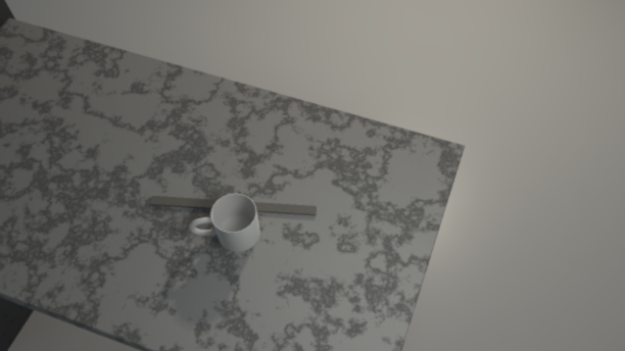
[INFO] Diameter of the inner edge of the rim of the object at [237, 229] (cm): 7.1
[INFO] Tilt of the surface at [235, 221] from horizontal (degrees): 1
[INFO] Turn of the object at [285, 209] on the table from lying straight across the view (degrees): 5
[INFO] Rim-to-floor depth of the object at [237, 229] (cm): 6.5
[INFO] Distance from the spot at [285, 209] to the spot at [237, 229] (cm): 8.8
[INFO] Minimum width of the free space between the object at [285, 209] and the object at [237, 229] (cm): 0.8
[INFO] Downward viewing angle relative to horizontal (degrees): 56
